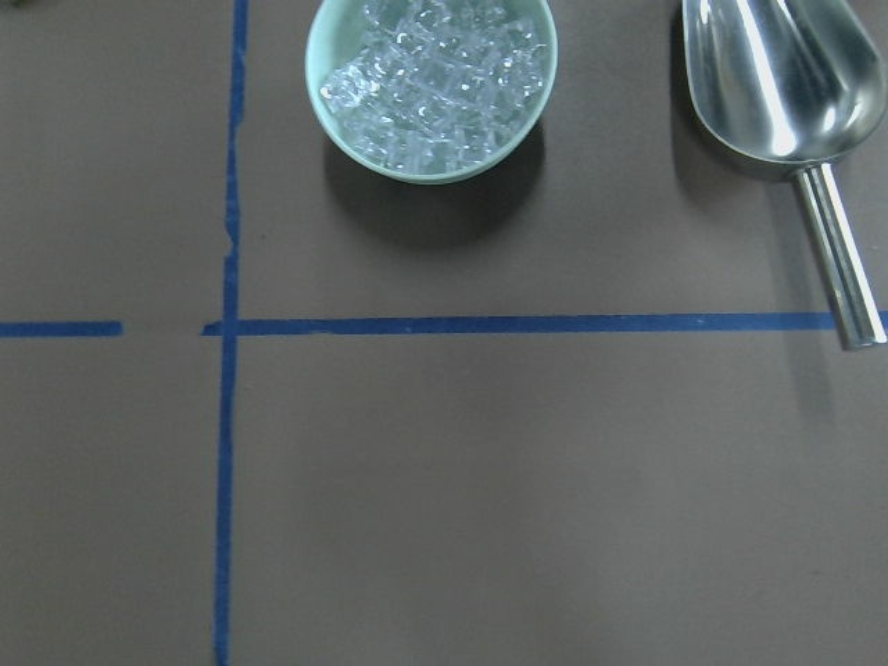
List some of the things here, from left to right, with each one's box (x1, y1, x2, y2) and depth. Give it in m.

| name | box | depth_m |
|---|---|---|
| light green bowl | [305, 0, 558, 185] | 0.368 |
| metal scoop | [683, 0, 888, 350] | 0.351 |

